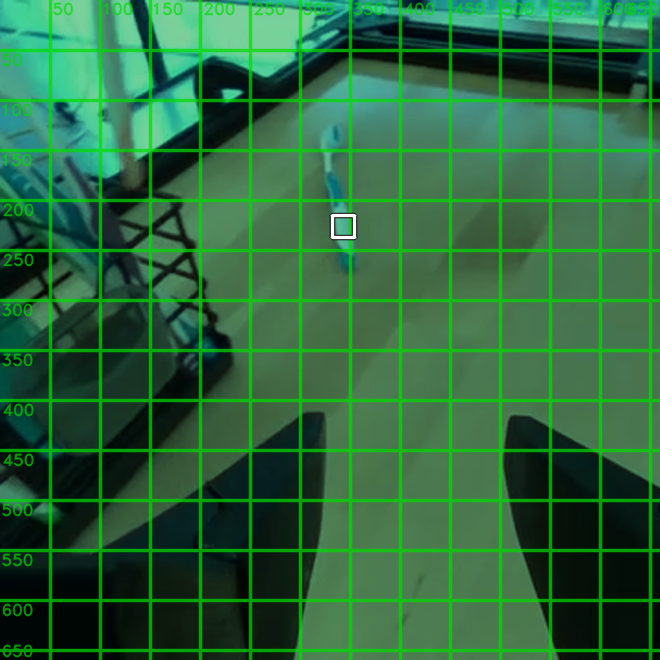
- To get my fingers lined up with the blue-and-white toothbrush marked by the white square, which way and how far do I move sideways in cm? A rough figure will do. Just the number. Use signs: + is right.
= -2
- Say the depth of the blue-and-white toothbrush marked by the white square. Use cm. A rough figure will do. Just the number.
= 40
